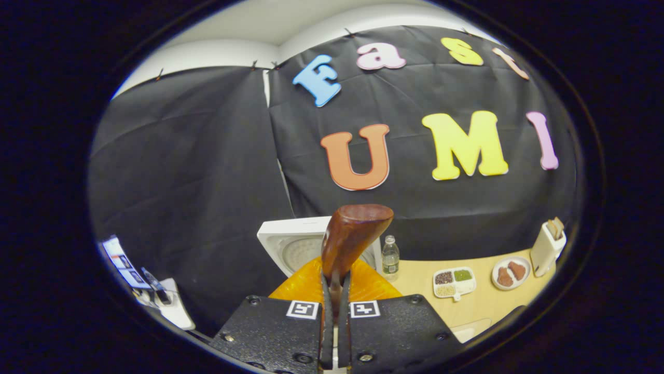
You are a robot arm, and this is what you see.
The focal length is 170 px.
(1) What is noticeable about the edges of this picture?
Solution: Dark, with a round fisheye border
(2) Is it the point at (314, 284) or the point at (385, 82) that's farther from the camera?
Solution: the point at (385, 82)
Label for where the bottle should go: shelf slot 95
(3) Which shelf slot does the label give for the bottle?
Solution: Slot 95
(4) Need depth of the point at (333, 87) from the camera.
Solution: about 0.661 m
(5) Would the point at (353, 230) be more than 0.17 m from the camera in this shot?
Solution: no
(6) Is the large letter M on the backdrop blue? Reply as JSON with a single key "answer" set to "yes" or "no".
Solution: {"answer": "no"}
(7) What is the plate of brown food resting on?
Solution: The plate of brown food is on the light-coloured table.
